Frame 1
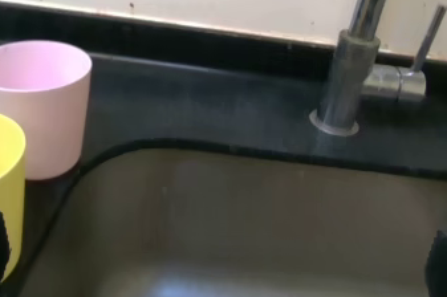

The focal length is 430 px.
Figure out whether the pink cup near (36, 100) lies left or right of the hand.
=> left
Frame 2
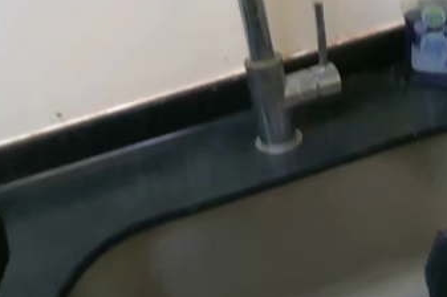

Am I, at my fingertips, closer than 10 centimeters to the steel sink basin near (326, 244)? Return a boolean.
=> false
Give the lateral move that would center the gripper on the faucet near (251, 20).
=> right 0.9 centimeters
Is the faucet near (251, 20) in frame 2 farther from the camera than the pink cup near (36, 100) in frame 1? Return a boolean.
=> true
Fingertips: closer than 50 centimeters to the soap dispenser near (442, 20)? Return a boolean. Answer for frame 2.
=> true
